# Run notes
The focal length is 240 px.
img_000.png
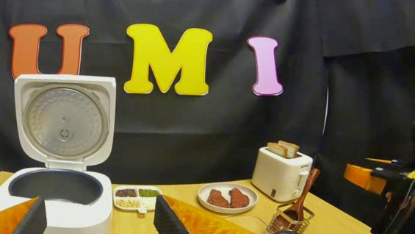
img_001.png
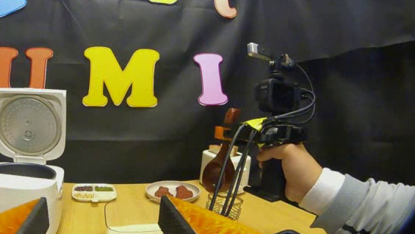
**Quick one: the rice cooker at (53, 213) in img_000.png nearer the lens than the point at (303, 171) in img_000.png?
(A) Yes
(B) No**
(A)

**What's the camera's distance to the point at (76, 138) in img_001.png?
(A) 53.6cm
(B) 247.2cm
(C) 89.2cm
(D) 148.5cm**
(C)

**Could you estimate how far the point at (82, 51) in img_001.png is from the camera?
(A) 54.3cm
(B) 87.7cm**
(B)

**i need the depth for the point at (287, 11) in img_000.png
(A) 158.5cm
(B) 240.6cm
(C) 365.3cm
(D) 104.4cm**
(D)

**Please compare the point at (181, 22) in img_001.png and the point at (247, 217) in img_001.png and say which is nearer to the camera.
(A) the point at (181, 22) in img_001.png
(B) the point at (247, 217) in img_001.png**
(B)

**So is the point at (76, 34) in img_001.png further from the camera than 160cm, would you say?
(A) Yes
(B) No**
(B)

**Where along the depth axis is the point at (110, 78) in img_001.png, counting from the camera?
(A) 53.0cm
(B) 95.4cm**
(B)

